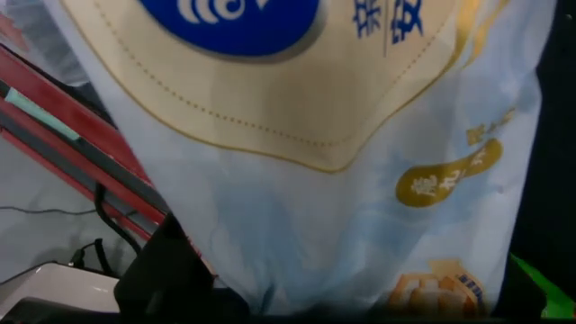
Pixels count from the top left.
The z-distance from the camera to the point at (x=22, y=261) is 0.96 m.
Relative to the camera, the point at (x=51, y=77) sits at a depth of 0.29 m.
Seen from the camera, of the point at (x=81, y=229) and the point at (x=84, y=122) the further one is the point at (x=81, y=229).
